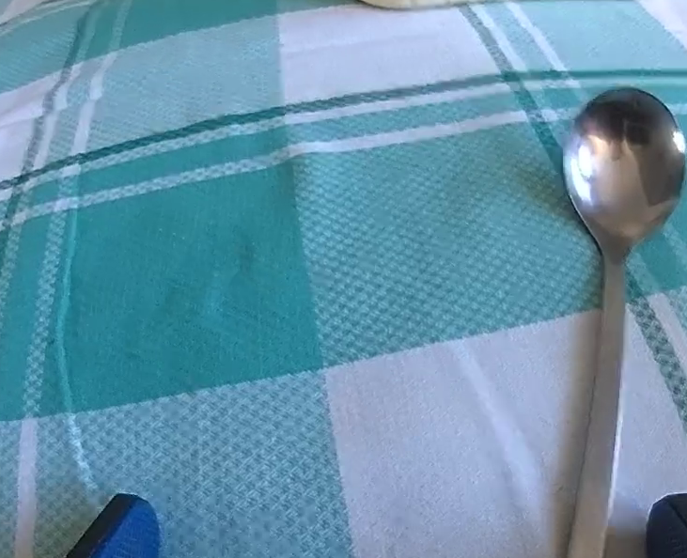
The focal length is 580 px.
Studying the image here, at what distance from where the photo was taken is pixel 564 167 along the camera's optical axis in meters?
0.163

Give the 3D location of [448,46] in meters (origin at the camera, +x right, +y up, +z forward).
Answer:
(0.038, 0.089, 0.207)

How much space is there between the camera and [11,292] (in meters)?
0.153

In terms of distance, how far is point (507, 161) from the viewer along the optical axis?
0.543ft

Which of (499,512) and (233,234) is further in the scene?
(233,234)

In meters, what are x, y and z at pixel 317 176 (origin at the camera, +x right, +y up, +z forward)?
(-0.008, 0.030, 0.165)

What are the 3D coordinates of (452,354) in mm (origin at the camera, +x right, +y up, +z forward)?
(25, -17, 129)

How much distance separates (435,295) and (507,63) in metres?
0.109

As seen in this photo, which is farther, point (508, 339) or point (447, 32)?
point (447, 32)

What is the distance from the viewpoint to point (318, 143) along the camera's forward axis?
0.176 metres

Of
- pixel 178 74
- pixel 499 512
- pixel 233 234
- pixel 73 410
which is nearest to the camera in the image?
pixel 499 512

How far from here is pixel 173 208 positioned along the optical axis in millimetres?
165

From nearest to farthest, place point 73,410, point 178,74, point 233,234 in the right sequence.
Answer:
point 73,410 → point 233,234 → point 178,74

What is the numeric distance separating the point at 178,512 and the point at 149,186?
10.1 centimetres

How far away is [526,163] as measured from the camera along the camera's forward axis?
16.4 cm

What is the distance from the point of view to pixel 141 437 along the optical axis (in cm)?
12.3

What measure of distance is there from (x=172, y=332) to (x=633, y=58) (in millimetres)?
197

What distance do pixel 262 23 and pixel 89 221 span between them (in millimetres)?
119

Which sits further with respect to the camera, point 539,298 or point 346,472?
point 539,298

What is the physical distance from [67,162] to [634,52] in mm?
221

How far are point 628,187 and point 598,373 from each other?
52 millimetres

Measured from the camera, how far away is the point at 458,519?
106mm

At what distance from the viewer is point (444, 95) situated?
0.613 feet
